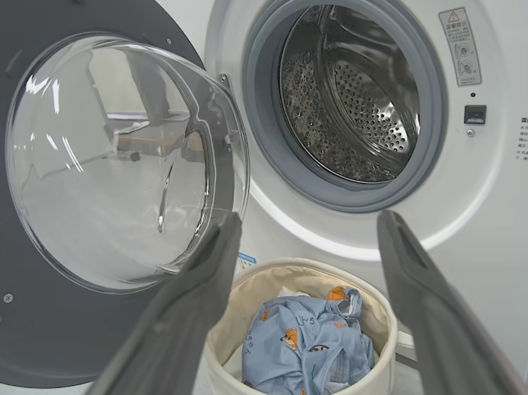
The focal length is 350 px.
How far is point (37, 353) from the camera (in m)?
0.29
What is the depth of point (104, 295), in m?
0.34
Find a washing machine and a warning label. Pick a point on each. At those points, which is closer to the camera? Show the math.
Washing machine: pixel (343, 80), depth: about 79.6 cm
Warning label: pixel (456, 26), depth: about 34.2 cm
Comparison: 34.2 < 79.6
Closer: warning label
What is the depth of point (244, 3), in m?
0.48
